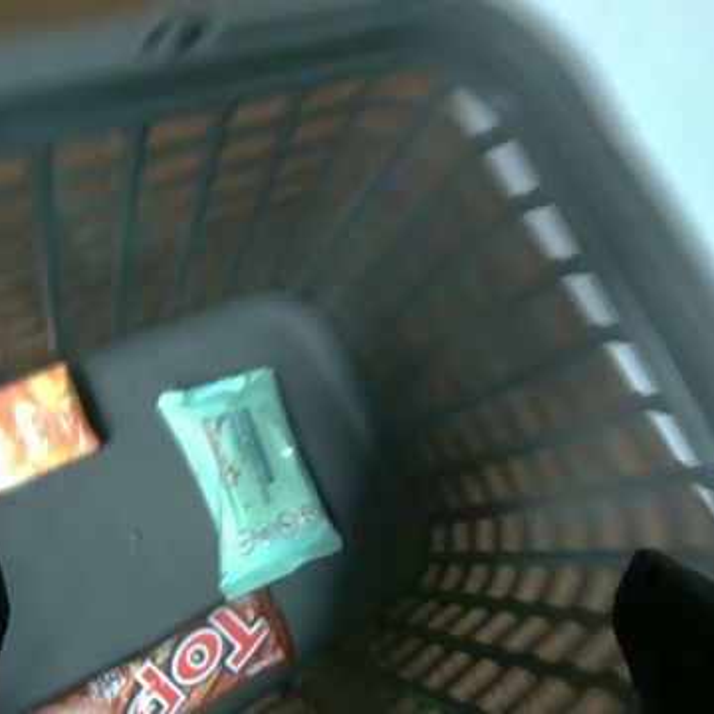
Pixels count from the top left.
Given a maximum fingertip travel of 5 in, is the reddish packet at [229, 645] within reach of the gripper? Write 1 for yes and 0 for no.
0
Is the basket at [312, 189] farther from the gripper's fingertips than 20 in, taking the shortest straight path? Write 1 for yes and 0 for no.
0
